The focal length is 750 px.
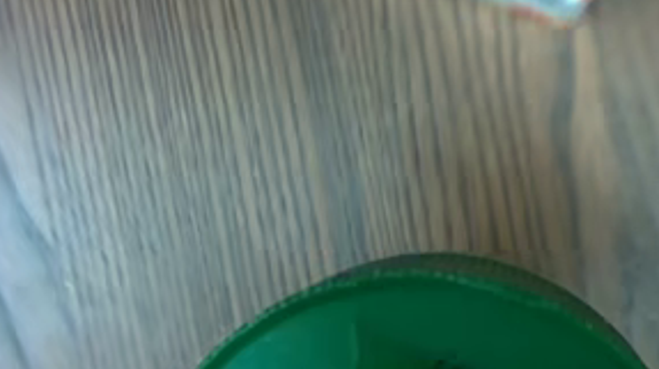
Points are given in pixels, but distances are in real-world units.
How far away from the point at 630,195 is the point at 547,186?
23 millimetres

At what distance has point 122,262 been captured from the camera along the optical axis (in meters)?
0.229

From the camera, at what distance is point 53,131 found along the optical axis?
23.3 cm

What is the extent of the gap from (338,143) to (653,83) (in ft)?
0.297

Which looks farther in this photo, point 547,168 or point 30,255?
point 30,255

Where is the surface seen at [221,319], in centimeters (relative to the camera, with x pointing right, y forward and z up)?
(-3.0, 22.3, -4.0)

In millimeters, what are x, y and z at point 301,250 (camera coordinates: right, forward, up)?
(-7, 218, -19)

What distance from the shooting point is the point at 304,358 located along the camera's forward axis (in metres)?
0.079

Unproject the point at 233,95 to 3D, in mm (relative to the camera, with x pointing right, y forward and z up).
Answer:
(-26, 223, 25)

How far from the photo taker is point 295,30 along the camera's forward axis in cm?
21.9

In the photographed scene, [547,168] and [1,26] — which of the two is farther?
[1,26]

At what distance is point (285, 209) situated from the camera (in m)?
0.219

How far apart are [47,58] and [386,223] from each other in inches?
4.33

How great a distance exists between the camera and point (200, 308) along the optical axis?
224 millimetres

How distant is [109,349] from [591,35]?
0.167 m

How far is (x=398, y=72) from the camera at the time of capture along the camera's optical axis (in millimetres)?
213

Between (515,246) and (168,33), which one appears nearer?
(515,246)

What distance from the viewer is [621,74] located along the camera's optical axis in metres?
0.201

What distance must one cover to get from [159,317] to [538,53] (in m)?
0.133

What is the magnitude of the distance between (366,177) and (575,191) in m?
0.060

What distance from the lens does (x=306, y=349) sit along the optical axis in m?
0.079
